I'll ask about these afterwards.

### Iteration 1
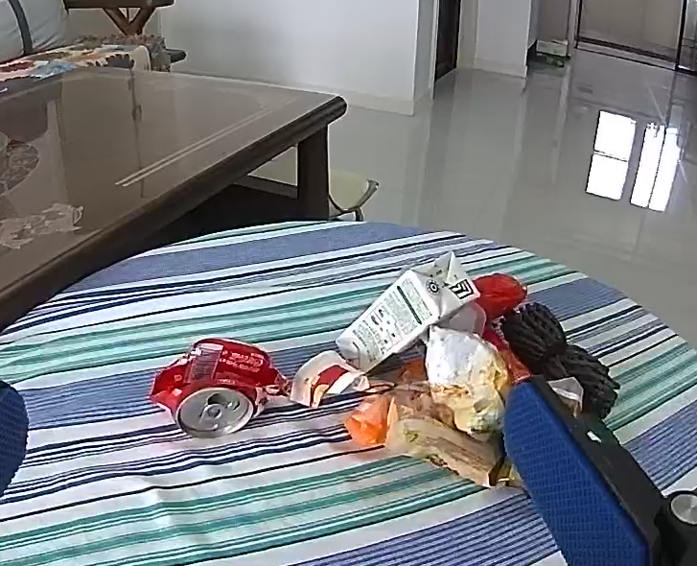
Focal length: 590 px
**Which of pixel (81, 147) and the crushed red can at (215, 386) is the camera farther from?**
It's pixel (81, 147).

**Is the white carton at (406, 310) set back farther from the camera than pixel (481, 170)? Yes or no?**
no


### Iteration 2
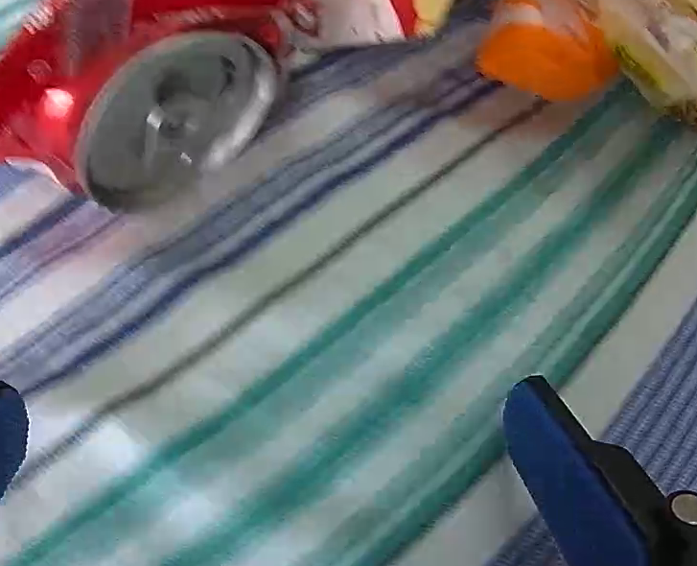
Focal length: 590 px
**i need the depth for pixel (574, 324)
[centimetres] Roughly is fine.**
14 centimeters or so.

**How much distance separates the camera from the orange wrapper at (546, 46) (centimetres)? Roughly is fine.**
It's roughly 15 centimeters from the lens.

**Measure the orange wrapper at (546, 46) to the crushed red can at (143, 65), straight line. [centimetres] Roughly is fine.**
Approximately 11 centimeters.


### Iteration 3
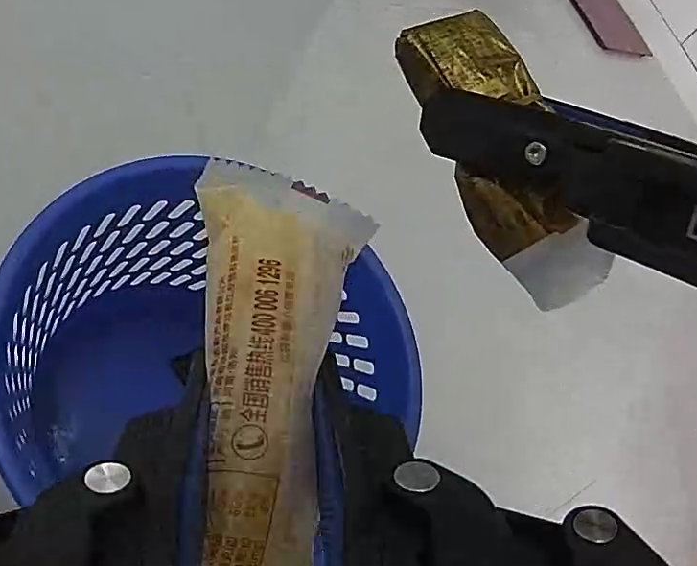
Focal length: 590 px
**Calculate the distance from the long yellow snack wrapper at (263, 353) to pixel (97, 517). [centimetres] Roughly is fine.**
Close to 5 centimeters.

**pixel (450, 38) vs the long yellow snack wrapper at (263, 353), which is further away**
Farther: pixel (450, 38)

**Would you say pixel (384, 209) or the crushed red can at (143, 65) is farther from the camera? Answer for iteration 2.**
Pixel (384, 209) is further.

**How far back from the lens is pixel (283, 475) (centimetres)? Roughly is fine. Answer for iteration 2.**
Depth: 12 centimeters.


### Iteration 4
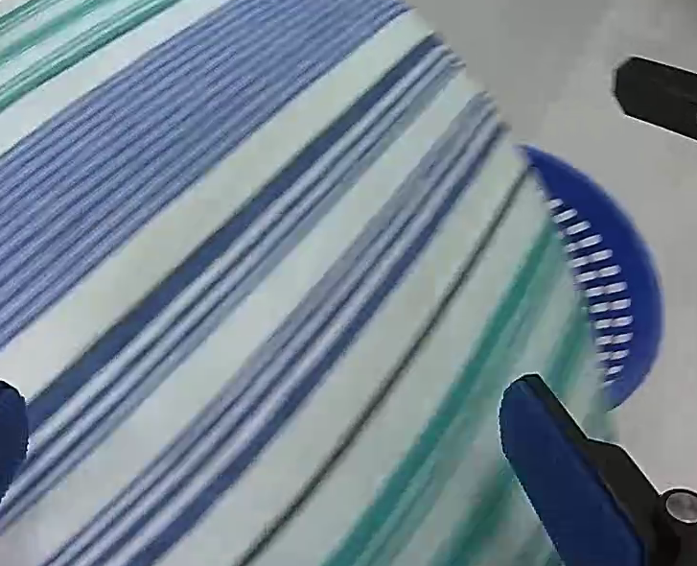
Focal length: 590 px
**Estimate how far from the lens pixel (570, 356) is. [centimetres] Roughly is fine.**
Somewhere near 16 centimeters.

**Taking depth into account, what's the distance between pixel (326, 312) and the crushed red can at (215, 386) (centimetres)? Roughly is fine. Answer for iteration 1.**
The distance is about 17 centimeters.

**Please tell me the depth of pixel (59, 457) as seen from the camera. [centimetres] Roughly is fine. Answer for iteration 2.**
I'd estimate 11 centimeters.

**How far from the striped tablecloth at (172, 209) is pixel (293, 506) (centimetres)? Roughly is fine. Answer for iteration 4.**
approx 9 centimeters

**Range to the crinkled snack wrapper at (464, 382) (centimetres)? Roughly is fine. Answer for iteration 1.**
39 centimeters from the camera.

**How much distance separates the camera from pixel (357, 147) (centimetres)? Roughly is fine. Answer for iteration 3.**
77 centimeters or so.

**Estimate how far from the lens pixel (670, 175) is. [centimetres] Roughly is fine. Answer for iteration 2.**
The camera is 17 centimeters from pixel (670, 175).

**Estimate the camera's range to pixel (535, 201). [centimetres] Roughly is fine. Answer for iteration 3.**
Somewhere near 15 centimeters.

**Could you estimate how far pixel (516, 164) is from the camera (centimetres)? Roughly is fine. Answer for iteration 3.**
Estimated at 13 centimeters.

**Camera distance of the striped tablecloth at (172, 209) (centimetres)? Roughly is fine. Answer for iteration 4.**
I'd estimate 16 centimeters.

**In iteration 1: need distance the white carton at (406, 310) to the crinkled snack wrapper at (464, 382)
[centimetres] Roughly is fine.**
Estimated: 6 centimeters.

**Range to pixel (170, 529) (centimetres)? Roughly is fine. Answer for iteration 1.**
Around 33 centimeters.

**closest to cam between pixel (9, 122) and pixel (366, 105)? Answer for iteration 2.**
Pixel (9, 122) is nearer the lens.

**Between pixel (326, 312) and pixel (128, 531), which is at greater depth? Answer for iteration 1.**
Pixel (326, 312) is the more distant one.

